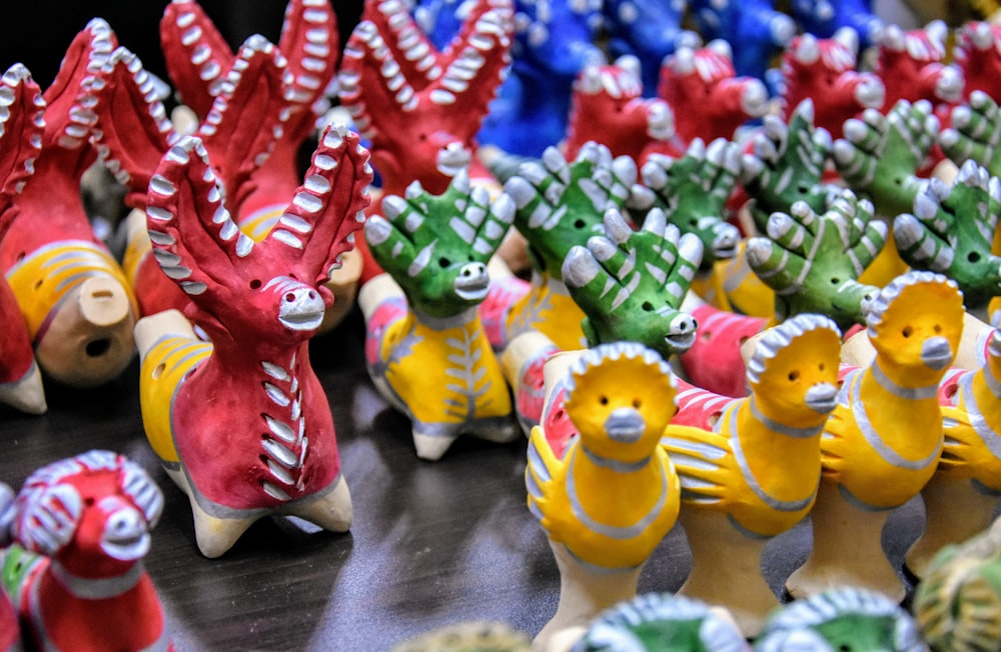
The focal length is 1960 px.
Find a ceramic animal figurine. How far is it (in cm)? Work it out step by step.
Position in the image: (247, 344)
Opposite edges: (220, 554), (328, 128)
Size in pixels = sqrt((328 - 220)^2 + (554 - 128)^2) = 439 px
True size ≈ 10.3 cm
Distance from the camera = focal length * true size / size in pixels = 1960 * 10.3 / 439 = 46.0 cm
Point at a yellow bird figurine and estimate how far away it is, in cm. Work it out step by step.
Position in the image: (882, 433)
Opposite edges: (834, 586), (933, 274)
Size in pixels = sqrt((933 - 834)^2 + (586 - 274)^2) = 327 px
True size ≈ 7.3 cm
Distance from the camera = focal length * true size / size in pixels = 1960 * 7.3 / 327 = 43.8 cm
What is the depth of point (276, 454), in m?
0.46
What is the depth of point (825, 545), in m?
0.46
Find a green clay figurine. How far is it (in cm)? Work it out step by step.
Position in the image: (436, 314)
Opposite edges: (430, 194), (442, 454)
Size in pixels = sqrt((442 - 430)^2 + (454 - 194)^2) = 260 px
True size ≈ 6.9 cm
Distance from the camera = focal length * true size / size in pixels = 1960 * 6.9 / 260 = 52.0 cm
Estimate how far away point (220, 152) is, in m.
0.55
